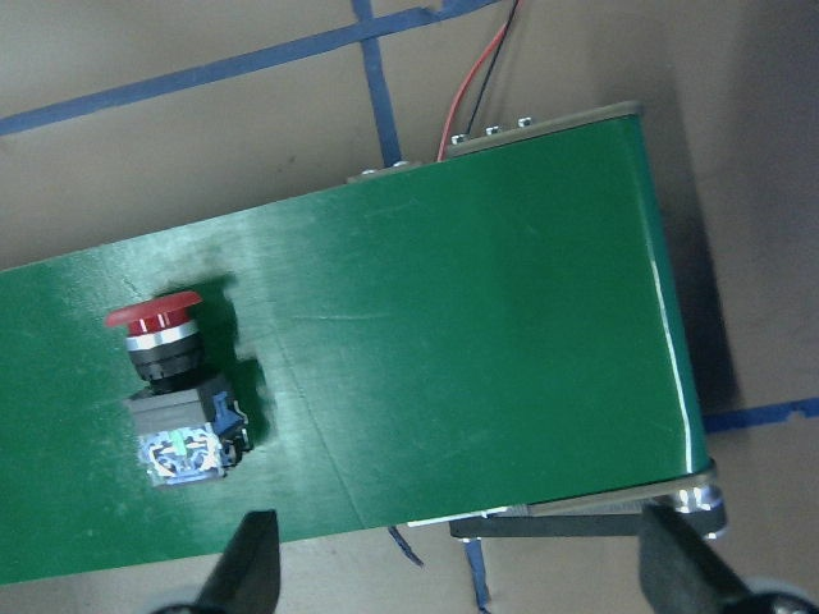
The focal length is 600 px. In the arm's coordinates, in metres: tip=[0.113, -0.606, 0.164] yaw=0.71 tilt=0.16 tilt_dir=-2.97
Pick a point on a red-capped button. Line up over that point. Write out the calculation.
Red-capped button: at (166, 312)
Spot straight below the gripper: (471, 432)
Offset right in the image ≈ -0.125 m
Offset up in the image ≈ 0.055 m
Image right, in the arm's axes = (cos(yaw), sin(yaw)) = (cos(0.71), sin(0.71)) = (0.758, 0.652)
Image up, in the arm's axes = (-sin(yaw), cos(yaw)) = (-0.652, 0.758)
Move = offset right * image right + offset up * image up = -0.125 * (0.758, 0.652) + 0.055 * (-0.652, 0.758) = (-0.131, -0.040) m
New position = tip + move = (0.113, -0.606) + (-0.131, -0.040) = (-0.018, -0.646) m
Length of the move = sqrt((-0.131)^2 + (-0.040)^2) = 0.137 m
Already lined up (within 0.02 m)? 0.137 >= 0.02, so no
